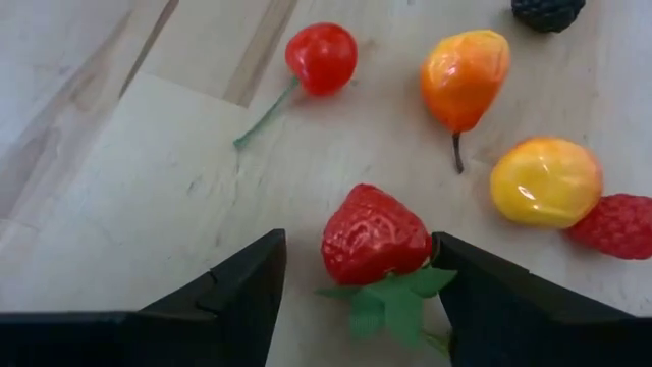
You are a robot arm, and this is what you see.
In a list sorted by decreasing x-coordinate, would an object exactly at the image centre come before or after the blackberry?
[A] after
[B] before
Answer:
[A] after
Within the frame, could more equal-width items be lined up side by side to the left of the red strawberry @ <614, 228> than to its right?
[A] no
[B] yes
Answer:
[B] yes
